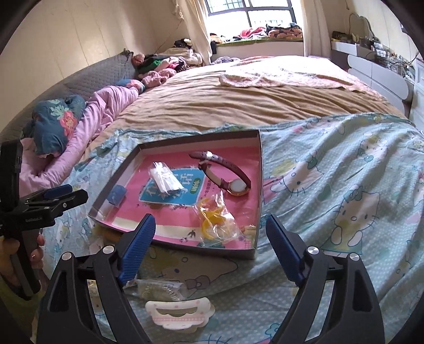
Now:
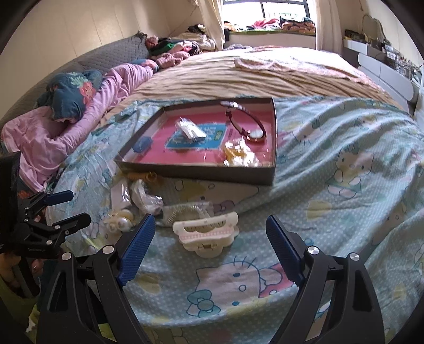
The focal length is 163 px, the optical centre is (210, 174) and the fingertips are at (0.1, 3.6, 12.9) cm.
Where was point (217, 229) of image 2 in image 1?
[188, 315]
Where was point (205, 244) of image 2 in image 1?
[177, 328]
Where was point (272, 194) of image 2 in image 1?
[252, 274]
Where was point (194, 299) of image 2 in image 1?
out of view
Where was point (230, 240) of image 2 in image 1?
[204, 323]
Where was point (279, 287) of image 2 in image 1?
out of view
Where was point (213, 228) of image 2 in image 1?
[185, 314]
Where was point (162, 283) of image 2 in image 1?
out of view
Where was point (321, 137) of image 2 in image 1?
[319, 183]
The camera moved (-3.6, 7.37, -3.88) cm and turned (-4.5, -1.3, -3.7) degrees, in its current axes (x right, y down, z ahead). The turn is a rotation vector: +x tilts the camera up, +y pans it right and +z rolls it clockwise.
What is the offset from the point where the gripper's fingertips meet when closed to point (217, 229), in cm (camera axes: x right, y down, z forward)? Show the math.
Match in image 1: (188, 315)
Lens distortion: too large to triangulate
Depth: about 16.9 cm
Right of the camera: about 0.7 cm
Down from the camera: about 6.0 cm
Offset = (right, down, depth) - fingertips = (0.7, 6.0, 16.9) - (0.1, 3.6, 12.9) = (0.6, 2.4, 4.0) cm
Between the fingers? no
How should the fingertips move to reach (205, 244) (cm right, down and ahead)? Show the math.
Match in image 1: (177, 328)
Lens distortion: too large to triangulate
Depth: about 15.9 cm
Right of the camera: about -0.6 cm
Down from the camera: about 7.4 cm
Offset = (right, down, depth) - fingertips = (-0.6, 7.4, 15.9) - (0.1, 3.6, 12.9) = (-0.7, 3.8, 3.0) cm
Between the fingers? no
